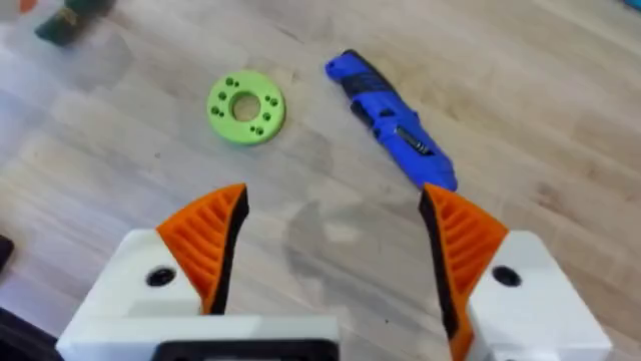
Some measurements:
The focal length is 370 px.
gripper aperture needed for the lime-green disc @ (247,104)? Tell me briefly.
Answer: I'd estimate 9.1 cm.
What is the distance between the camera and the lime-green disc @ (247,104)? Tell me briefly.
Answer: I'd estimate 44.8 cm.
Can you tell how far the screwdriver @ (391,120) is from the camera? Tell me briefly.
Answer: I'd say 41.1 cm.
